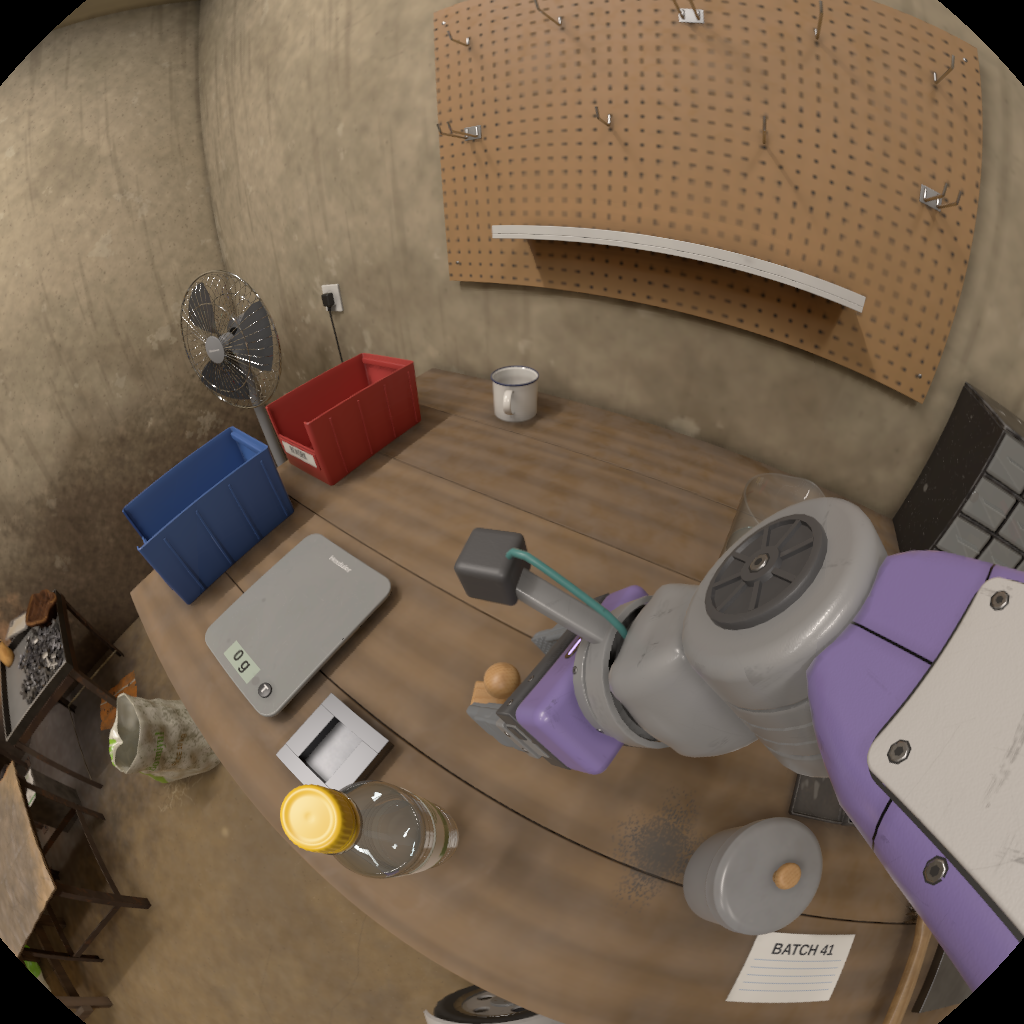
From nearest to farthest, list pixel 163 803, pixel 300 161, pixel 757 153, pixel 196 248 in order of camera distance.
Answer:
pixel 757 153
pixel 300 161
pixel 163 803
pixel 196 248

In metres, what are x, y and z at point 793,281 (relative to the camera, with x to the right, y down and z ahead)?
(0.344, -0.282, 0.348)

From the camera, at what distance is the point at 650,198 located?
0.446 m

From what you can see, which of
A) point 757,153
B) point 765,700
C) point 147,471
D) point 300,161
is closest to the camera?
point 765,700

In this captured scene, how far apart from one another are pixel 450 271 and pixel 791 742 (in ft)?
2.847

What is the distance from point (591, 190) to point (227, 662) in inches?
32.51

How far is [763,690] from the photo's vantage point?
0.249 feet

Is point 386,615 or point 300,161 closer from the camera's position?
point 386,615

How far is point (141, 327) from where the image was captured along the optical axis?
96.6cm

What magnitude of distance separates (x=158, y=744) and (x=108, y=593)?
0.969 m

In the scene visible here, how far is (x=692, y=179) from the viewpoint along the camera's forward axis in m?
0.394

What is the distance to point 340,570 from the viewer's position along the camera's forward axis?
1.516 ft

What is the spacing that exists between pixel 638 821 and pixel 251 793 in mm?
371

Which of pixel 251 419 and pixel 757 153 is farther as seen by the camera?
pixel 251 419

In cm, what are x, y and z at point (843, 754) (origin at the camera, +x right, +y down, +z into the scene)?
(5.6, 4.1, 4.3)

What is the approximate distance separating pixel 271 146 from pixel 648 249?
1.191m

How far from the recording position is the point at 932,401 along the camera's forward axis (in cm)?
36.8

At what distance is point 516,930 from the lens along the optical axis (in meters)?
0.198

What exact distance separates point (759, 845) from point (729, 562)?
0.848 feet

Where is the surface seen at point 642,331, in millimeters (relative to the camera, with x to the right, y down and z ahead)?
(226, -312, 622)

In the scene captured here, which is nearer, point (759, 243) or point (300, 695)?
point (300, 695)

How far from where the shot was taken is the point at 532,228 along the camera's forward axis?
0.489m

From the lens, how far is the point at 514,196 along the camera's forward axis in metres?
0.546
